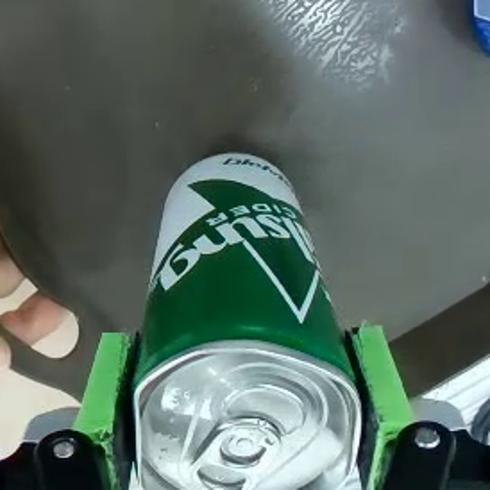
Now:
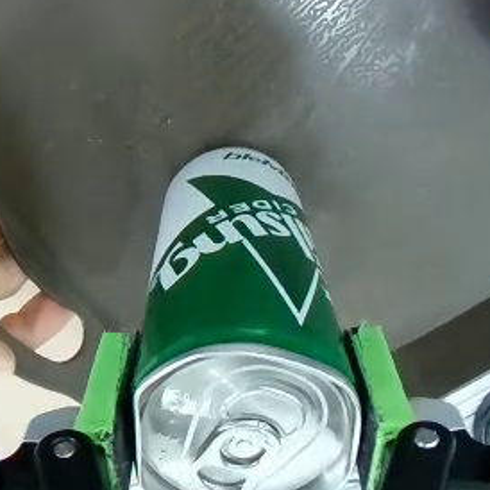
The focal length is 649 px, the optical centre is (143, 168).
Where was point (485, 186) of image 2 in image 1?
[463, 184]
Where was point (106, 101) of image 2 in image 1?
[97, 105]
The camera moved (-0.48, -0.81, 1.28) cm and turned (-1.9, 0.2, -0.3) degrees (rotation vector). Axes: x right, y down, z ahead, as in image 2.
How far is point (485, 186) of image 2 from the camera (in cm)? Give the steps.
Same point in image 1: (463, 184)
Lens distortion: too large to triangulate
Estimated depth ≈ 23.4 cm
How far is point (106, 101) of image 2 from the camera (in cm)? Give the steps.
Same point in image 1: (97, 105)
Lens distortion: small
Without the rotation = (97, 105) rotated by (1.9, -0.2, 0.3) degrees = (95, 83)
Shift in y = 83 − 101 = -18 px
Pixels from centre = 83 − 168 = -85 px
Depth = (focal length × move down − pixels from centre × move ahead) / shift = (649 × (-0.81) − (-85) × 1.28) / (-18) = (-525.69 − (-108.8)) / (-18) = -416.89 / (-18) = 23.2 cm
